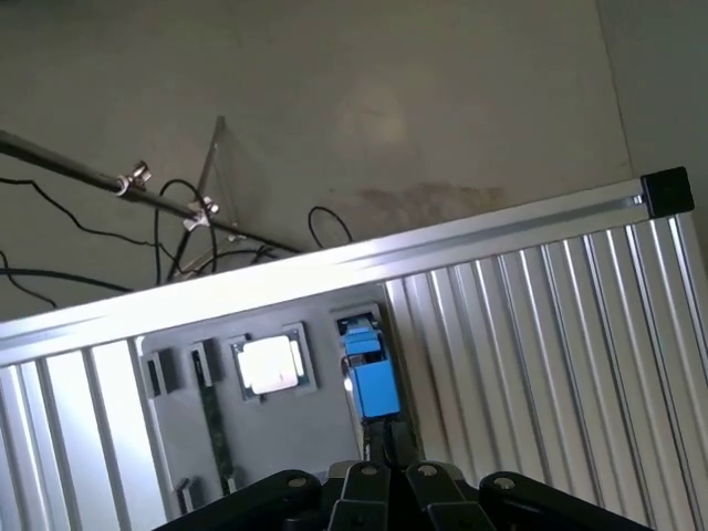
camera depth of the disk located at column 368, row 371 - 0.212 m.
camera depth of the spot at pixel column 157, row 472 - 0.365 m.
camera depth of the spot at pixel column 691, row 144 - 1.049 m.
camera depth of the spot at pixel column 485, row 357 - 0.373 m.
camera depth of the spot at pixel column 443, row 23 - 1.249 m.
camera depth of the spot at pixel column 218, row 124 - 1.193 m.
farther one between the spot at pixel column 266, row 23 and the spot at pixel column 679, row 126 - The spot at pixel column 266, row 23.
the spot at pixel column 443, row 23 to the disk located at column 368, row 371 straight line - 1.312 m.
